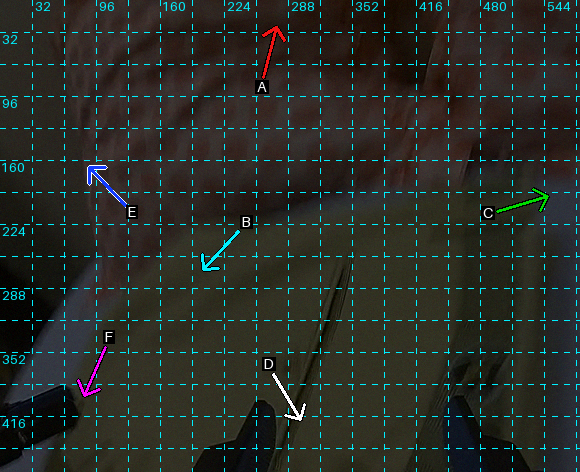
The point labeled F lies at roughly 26.3 cm from the camera.
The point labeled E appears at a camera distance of 47.5 cm.
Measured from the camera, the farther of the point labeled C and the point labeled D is the point labeled C.
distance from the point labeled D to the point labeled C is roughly 19.5 cm
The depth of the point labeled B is 28.3 cm.
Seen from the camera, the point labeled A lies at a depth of 35.5 cm.
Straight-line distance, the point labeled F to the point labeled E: 31.6 cm.
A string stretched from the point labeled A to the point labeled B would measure 24.3 cm.
